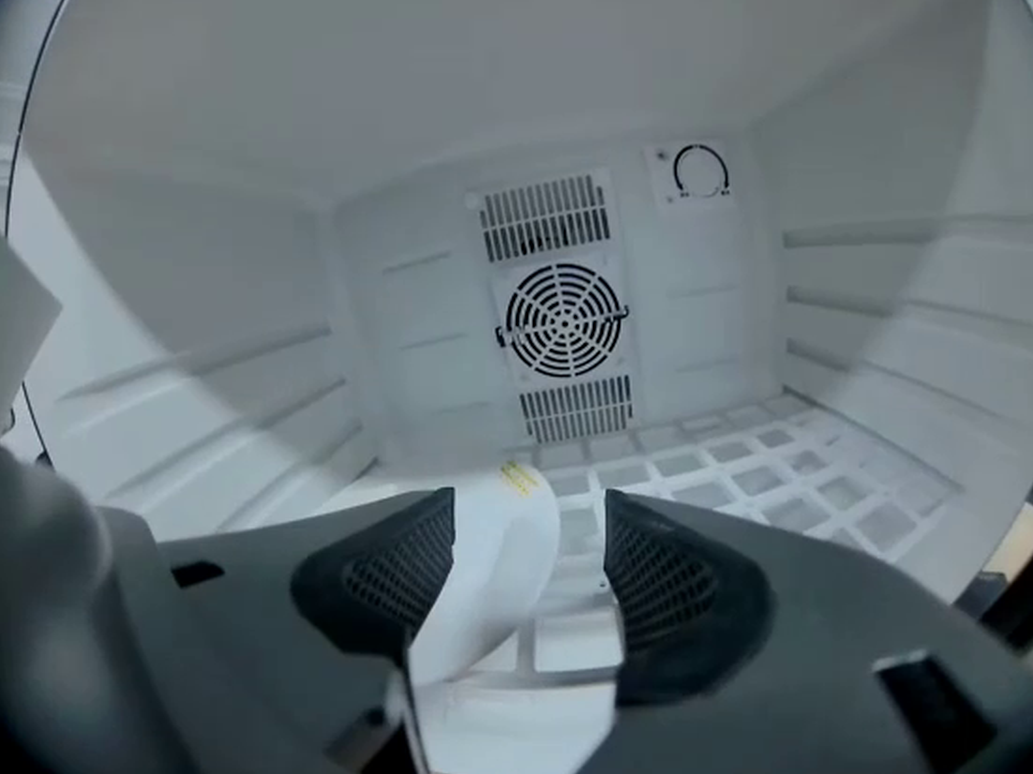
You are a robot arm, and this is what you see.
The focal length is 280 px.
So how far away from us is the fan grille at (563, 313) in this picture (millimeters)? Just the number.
194
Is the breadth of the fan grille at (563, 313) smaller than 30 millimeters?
No
